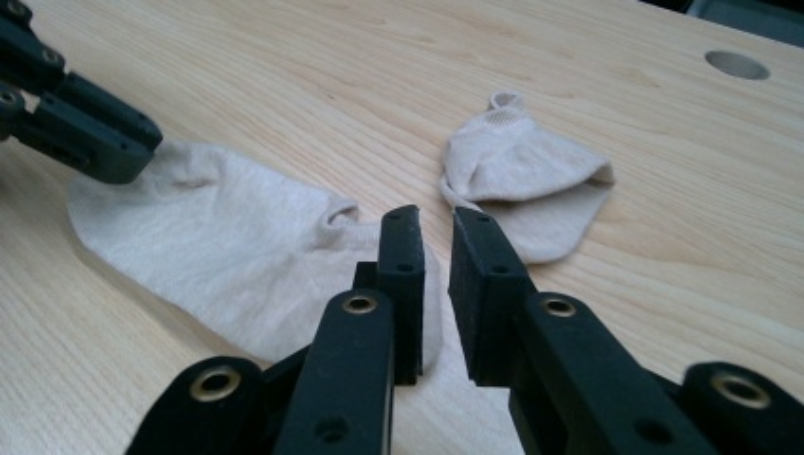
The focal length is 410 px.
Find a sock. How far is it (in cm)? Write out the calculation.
Location: (524, 175)
Endpoints: (459, 130), (586, 226)
Apparent span = sqrt((586 - 459)**2 + (226 - 130)**2) = 159 px
Physical span ~ 8.1 cm
Distance from the camera = focal length * physical span / apparent span = 410 * 8.1 / 159 = 20.9 cm
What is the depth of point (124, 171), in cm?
17.1
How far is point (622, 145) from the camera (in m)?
0.25
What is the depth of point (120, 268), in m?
0.17
